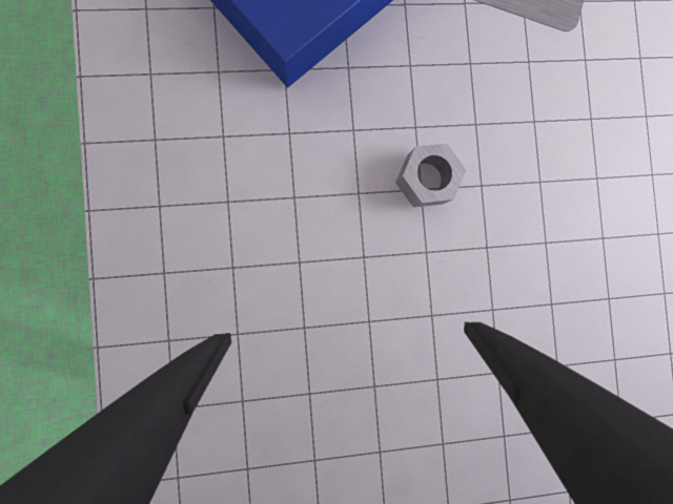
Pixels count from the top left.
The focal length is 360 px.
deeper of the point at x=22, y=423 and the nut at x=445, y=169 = point at x=22, y=423
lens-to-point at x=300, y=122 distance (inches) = 10
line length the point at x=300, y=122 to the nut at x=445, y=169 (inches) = 4
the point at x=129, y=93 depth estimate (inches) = 10
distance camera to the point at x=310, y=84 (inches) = 10
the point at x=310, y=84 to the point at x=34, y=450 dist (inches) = 51
